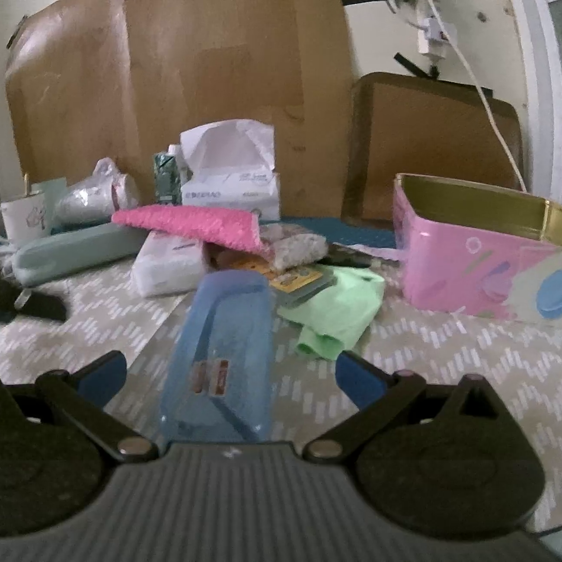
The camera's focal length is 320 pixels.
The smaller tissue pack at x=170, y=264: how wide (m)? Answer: 0.060
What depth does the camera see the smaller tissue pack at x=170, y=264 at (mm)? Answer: 250
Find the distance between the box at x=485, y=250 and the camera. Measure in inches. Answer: 6.3
